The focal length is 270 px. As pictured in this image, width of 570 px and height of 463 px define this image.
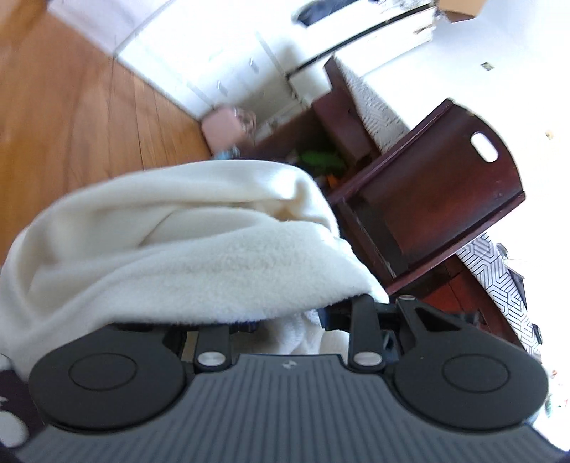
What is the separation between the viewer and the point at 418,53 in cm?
124.0

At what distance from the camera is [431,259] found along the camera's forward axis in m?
0.620

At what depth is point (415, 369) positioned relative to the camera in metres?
0.051

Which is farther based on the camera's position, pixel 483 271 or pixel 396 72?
pixel 396 72

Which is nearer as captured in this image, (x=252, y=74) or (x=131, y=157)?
(x=131, y=157)

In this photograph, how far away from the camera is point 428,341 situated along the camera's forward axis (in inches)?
2.37

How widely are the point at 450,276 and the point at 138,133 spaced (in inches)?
43.25

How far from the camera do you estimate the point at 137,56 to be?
0.772 metres

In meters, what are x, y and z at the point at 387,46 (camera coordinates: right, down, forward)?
(0.599, -1.110, 1.213)

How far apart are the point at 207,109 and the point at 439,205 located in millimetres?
1160

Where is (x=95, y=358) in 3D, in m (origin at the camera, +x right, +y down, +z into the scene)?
(-0.049, 0.033, 0.048)

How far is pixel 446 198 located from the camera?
61.1 centimetres

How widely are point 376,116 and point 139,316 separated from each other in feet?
2.923

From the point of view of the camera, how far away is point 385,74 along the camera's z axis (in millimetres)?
1328

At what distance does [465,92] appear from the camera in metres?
1.105

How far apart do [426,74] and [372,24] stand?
0.452m

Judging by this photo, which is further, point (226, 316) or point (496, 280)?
point (496, 280)
